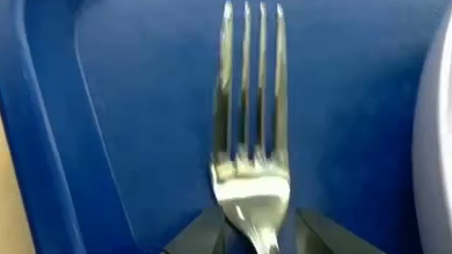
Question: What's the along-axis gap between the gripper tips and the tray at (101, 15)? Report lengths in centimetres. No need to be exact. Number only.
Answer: 3

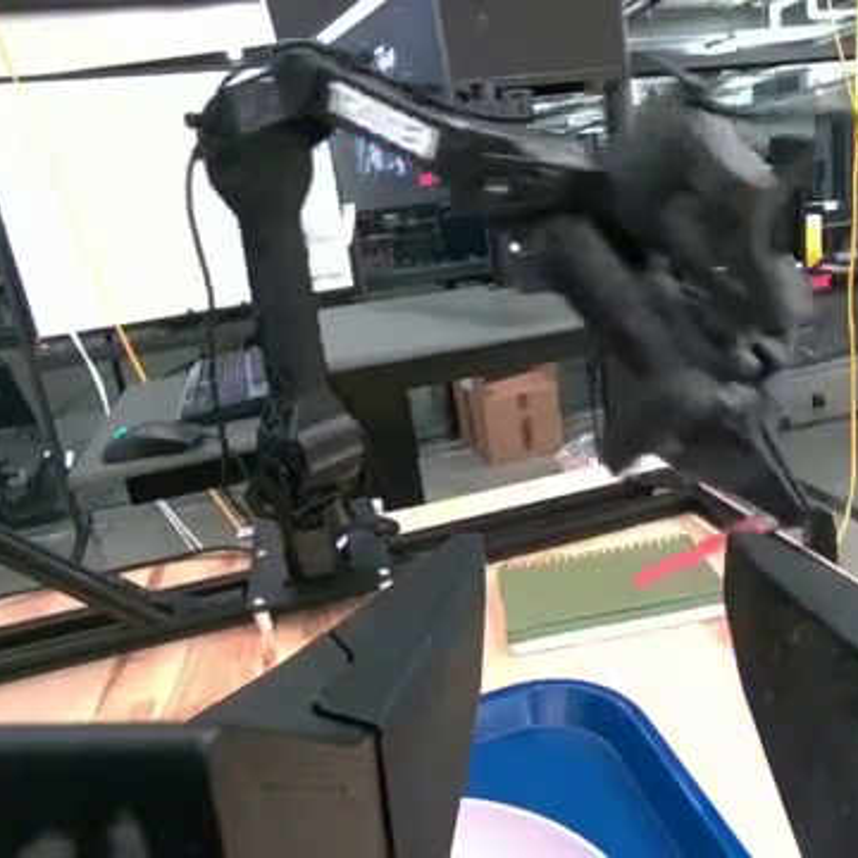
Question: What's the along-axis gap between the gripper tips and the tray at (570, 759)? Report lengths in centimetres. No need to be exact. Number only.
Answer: 26

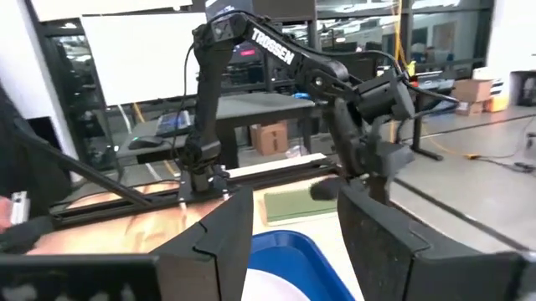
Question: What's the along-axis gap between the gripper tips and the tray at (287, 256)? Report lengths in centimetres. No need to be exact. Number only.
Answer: 27

